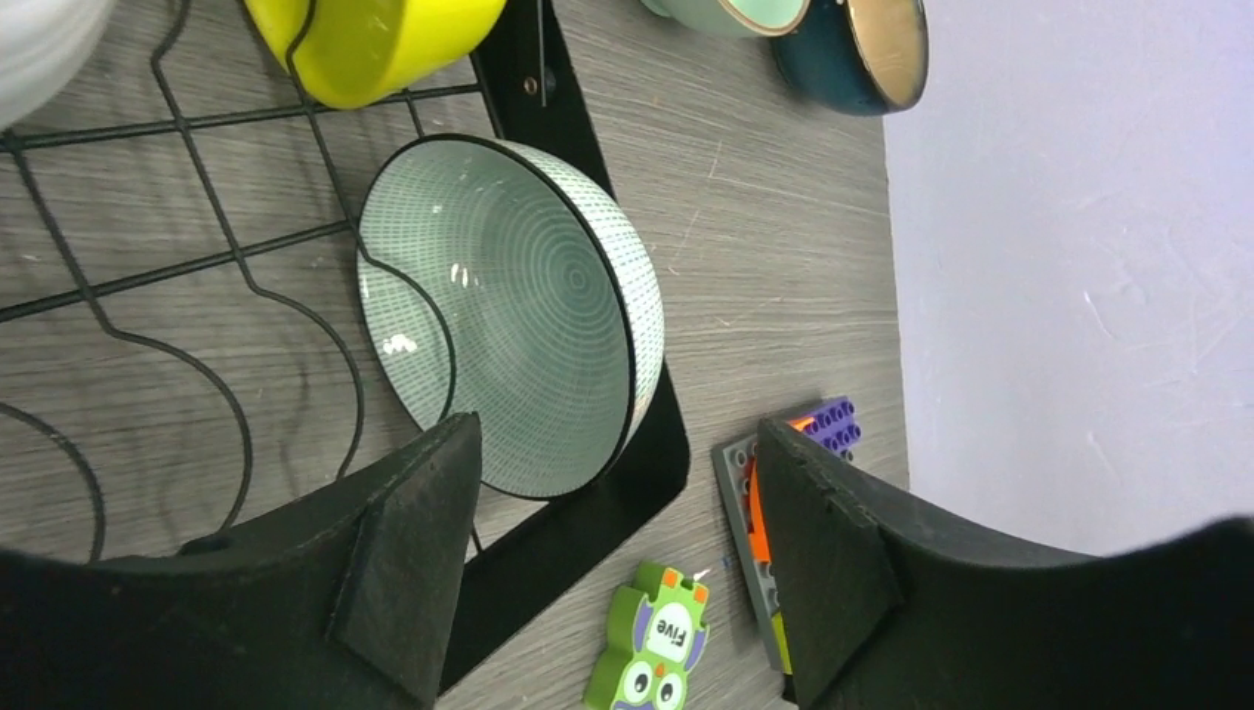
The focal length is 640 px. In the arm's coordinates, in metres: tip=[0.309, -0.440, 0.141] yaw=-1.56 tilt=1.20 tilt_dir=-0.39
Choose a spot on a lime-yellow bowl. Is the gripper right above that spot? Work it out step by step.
Lime-yellow bowl: pixel (376, 43)
Spot straight below the gripper: (386, 444)
Offset right in the picture ≈ -0.044 m
Offset up in the picture ≈ 0.101 m
Picture right, in the arm's axes = (cos(yaw), sin(yaw)) = (cos(-1.56), sin(-1.56)) = (0.011, -1.000)
Picture up, in the arm's axes = (-sin(yaw), cos(yaw)) = (1.000, 0.011)
Move = offset right × picture right + offset up × picture up = -0.044 × (0.011, -1.000) + 0.101 × (1.000, 0.011) = (0.101, 0.045) m
Target = tip + move = (0.309, -0.440) + (0.101, 0.045) = (0.410, -0.395) m
Distance to move = √(0.101² + 0.045²) = 0.111 m
Lined up (within 0.02 m)? 0.111 ≥ 0.02, so no
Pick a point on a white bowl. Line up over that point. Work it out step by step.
White bowl: pixel (490, 221)
Spot straight below the gripper: (386, 444)
Offset right in the picture ≈ 0.001 m
Offset up in the picture ≈ 0.068 m
Picture right, in the arm's axes = (cos(yaw), sin(yaw)) = (cos(-1.56), sin(-1.56)) = (0.011, -1.000)
Picture up, in the arm's axes = (-sin(yaw), cos(yaw)) = (1.000, 0.011)
Move = offset right × picture right + offset up × picture up = 0.001 × (0.011, -1.000) + 0.068 × (1.000, 0.011) = (0.068, 0.000) m
Target = tip + move = (0.309, -0.440) + (0.068, 0.000) = (0.377, -0.440) m
Distance to move = √(0.068² + 0.000²) = 0.068 m
Lined up to begin with (within 0.02 m)? 0.068 ≥ 0.02, so no
